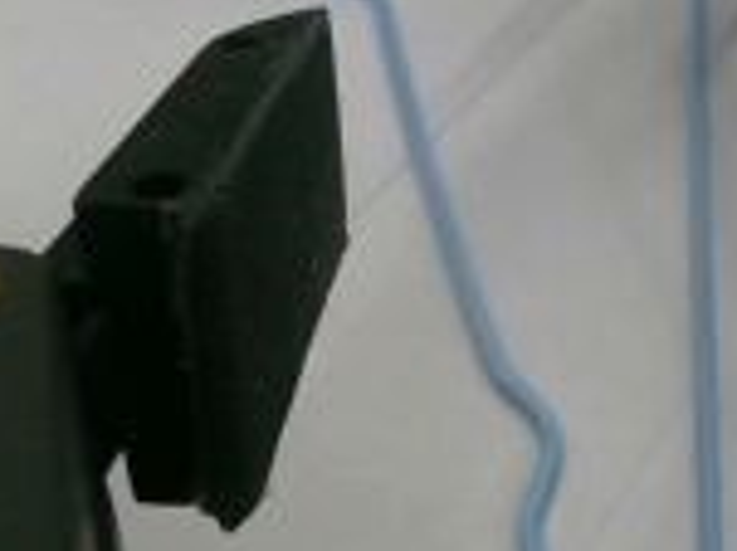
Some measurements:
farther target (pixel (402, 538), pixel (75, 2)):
Pixel (75, 2)
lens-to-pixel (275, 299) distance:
0.095 m
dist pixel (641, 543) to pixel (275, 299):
0.153 m
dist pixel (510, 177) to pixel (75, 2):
0.133 m
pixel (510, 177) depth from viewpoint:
0.272 m
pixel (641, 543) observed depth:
0.222 m
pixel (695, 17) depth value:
0.300 m
